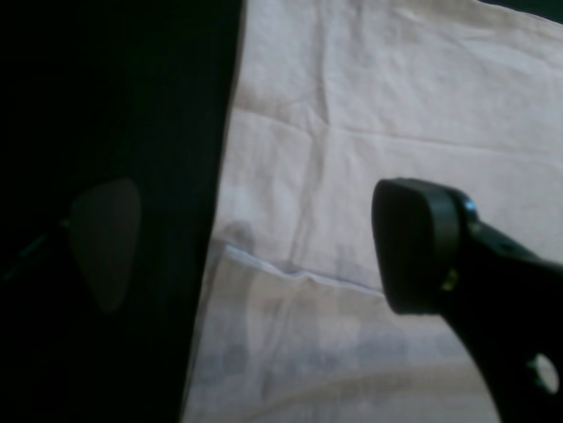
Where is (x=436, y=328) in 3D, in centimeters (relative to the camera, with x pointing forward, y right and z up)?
(24.3, 11.5, -8.7)

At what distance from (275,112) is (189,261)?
4.60 inches

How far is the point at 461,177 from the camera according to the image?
0.809 ft

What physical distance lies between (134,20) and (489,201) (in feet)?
0.930

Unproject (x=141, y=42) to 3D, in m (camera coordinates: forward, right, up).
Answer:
(0.202, -0.091, 0.110)

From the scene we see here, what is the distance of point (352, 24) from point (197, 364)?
0.259 metres

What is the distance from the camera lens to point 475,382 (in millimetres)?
248

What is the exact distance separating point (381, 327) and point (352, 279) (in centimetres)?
4.2

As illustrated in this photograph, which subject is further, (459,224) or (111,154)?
(111,154)

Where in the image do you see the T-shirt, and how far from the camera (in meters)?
(410, 118), 0.237 meters

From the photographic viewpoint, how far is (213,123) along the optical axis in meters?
0.212

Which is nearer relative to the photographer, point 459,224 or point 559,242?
point 459,224

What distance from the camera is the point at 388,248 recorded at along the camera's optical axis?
88 millimetres

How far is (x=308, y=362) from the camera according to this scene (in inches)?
8.97

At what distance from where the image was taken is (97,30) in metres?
0.197

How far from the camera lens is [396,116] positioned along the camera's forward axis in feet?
0.772

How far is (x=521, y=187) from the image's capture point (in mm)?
255

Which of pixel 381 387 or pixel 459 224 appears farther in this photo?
pixel 381 387
